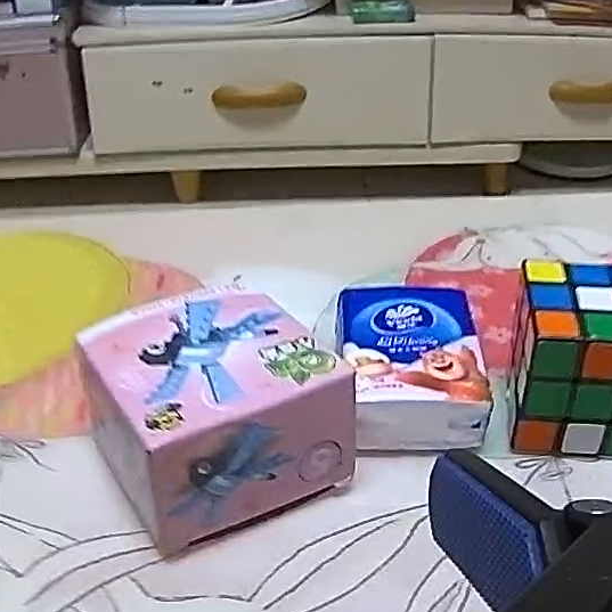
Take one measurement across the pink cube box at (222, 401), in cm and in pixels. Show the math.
Physical size: about 7.3 cm
Endpoints: (180, 299), (269, 516)
Apparent size = sqrt((269 - 180)^2 + (516 - 299)^2) = 235 px
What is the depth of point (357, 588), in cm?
20.8
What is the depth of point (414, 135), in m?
1.201
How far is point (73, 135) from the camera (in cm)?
120.0
